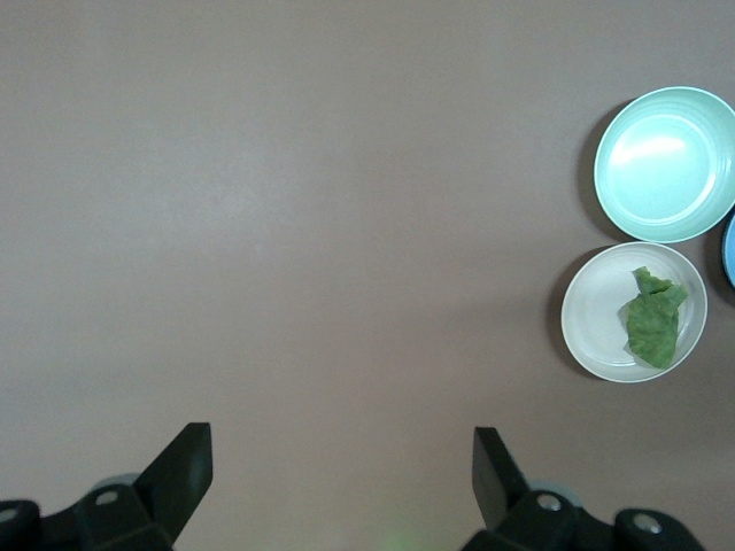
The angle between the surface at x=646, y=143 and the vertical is 88 deg.
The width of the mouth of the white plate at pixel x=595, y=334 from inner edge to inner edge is 186mm.
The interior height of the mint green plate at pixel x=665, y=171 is 18mm.
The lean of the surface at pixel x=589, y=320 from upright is 86 deg.
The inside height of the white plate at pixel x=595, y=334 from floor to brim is 22mm.
